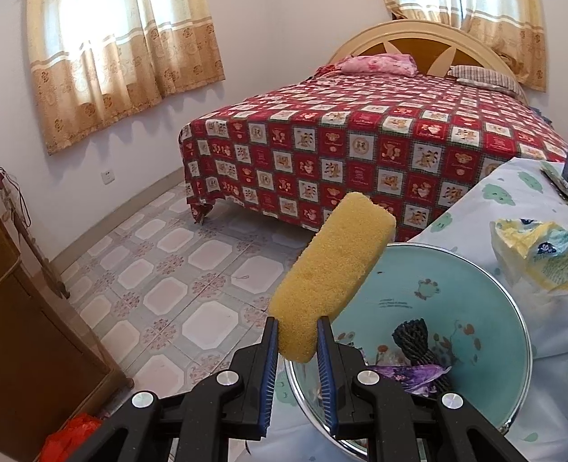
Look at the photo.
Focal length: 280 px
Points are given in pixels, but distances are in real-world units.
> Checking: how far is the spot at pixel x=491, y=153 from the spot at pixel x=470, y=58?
2053 mm
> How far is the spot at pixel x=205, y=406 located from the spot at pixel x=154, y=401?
15 mm
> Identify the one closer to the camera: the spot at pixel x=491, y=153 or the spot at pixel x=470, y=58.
The spot at pixel x=491, y=153
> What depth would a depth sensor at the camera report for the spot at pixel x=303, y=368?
195 mm
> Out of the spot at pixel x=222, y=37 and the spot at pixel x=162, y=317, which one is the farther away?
The spot at pixel x=222, y=37
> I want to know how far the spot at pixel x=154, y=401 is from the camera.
59 mm
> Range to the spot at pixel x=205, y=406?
59 mm
